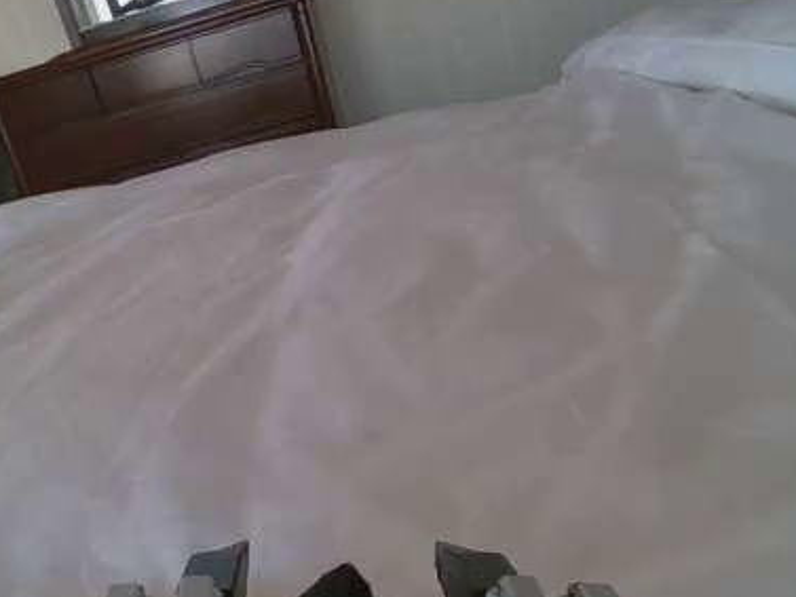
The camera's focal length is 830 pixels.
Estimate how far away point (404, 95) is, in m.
3.171
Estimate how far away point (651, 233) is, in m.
0.491
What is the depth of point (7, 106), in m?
2.832
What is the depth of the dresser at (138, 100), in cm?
288.3
